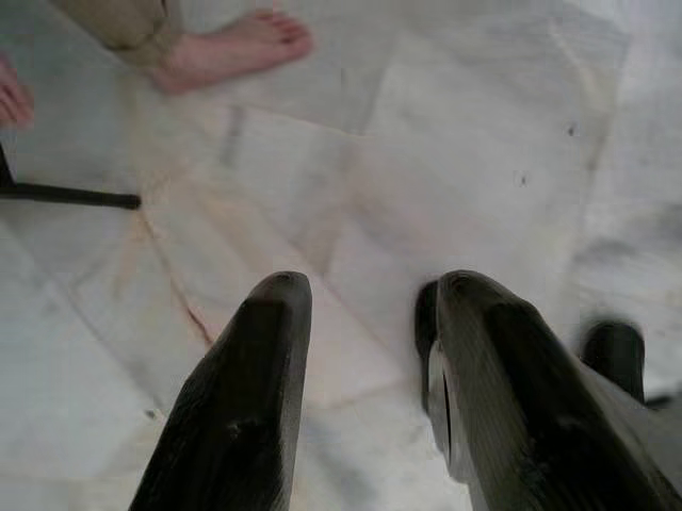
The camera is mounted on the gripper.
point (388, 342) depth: 632 mm
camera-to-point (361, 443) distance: 628 mm
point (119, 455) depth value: 660 mm
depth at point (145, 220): 681 mm
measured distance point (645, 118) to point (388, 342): 503 mm
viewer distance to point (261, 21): 653 mm
